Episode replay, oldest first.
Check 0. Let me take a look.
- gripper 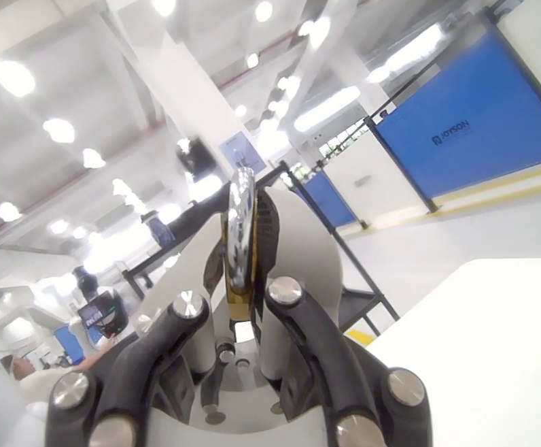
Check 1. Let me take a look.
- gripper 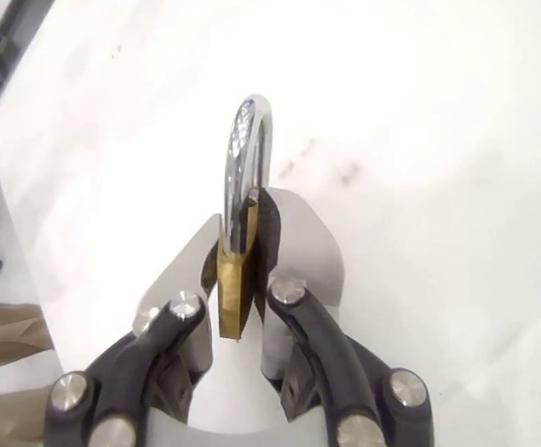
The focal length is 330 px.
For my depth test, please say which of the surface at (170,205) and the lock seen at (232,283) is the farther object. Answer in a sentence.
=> As for the surface at (170,205) and the lock seen at (232,283), the farther away is the surface at (170,205).
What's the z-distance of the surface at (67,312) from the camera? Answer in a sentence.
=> The surface at (67,312) sits 0.7 feet from the camera.
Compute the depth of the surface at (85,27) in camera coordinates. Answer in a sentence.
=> The surface at (85,27) appears at a camera distance of 0.9 feet.
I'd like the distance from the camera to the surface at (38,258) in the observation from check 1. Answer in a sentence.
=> Looking through the camera, the surface at (38,258) in the observation from check 1 is about 0.8 feet away.
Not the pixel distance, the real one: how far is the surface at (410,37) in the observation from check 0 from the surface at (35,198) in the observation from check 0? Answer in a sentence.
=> The estimated distance from the surface at (35,198) in the observation from check 0 to the surface at (410,37) in the observation from check 0 is 22.5 feet.
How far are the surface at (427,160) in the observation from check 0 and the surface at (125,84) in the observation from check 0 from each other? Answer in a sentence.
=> The straight-line distance between the surface at (427,160) in the observation from check 0 and the surface at (125,84) in the observation from check 0 is 12.8 feet.
